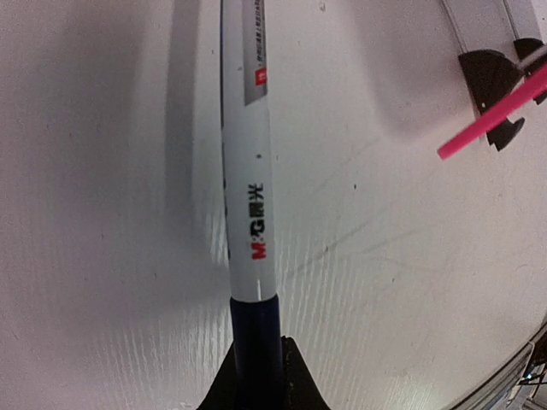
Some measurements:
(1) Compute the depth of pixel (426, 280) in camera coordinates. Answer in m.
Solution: Maybe 0.168 m.
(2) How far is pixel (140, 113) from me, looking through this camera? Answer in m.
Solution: That's 0.101 m.
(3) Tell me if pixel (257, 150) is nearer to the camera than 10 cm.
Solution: Yes
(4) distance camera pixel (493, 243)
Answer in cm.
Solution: Approximately 20.3 cm.
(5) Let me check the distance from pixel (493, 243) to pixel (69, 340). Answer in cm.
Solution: Close to 30.8 cm.
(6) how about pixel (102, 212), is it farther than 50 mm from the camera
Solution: Yes
